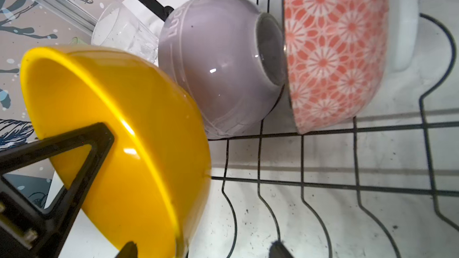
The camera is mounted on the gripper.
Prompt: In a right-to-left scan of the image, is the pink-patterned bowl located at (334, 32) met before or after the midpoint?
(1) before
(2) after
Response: 1

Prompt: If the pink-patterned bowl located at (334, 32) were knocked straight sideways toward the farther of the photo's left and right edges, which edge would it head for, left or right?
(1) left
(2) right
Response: 1

